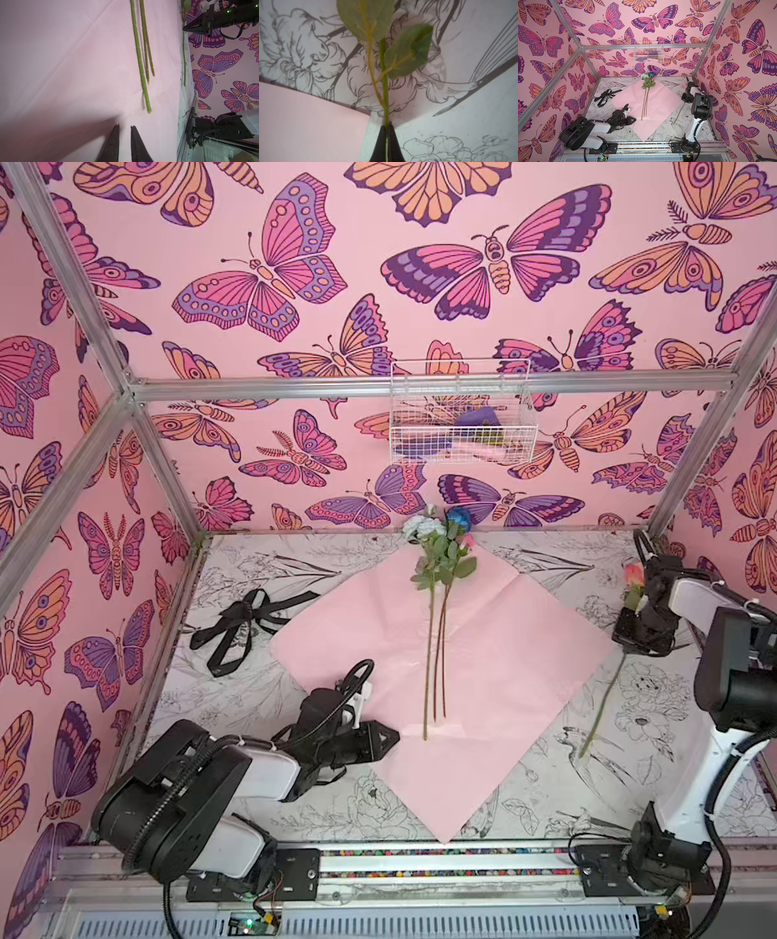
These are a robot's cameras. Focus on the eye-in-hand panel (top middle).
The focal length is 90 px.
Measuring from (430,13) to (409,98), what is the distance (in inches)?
2.60

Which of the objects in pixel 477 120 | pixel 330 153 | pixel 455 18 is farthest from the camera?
pixel 330 153

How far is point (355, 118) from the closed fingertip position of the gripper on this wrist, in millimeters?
33

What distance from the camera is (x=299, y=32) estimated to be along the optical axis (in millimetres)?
74

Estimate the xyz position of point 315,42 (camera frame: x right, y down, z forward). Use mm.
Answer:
(-59, -28, 75)

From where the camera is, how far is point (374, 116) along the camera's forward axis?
0.094m

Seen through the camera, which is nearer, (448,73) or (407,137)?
(448,73)

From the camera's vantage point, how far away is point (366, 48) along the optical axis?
0.074 m

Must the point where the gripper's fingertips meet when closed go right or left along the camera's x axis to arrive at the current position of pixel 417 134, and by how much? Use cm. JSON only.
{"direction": "right", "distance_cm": 3.5}

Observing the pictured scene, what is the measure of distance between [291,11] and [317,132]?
0.362 ft

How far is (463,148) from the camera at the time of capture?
101 millimetres

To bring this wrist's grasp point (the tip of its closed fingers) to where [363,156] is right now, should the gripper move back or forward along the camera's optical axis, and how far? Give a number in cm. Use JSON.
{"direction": "forward", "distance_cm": 1.8}

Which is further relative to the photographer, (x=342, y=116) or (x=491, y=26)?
(x=342, y=116)

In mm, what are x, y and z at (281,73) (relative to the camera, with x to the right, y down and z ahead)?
(-98, -5, 85)

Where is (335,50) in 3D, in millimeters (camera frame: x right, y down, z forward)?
(-42, -23, 76)

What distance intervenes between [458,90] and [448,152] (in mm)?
73

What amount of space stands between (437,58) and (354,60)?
6.9 cm

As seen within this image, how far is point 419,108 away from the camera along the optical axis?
0.089 m

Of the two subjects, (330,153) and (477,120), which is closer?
(477,120)

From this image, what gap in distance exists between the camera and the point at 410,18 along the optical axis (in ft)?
0.220

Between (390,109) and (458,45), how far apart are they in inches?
3.05

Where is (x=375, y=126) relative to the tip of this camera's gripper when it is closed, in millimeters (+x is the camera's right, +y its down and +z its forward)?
(-10, -2, 4)

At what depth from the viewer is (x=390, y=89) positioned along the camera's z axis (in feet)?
0.277

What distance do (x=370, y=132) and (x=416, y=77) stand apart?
7.4 centimetres

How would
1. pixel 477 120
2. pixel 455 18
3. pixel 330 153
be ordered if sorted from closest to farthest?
1. pixel 455 18
2. pixel 477 120
3. pixel 330 153

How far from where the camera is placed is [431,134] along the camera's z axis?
0.320ft

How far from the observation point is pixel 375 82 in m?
0.082
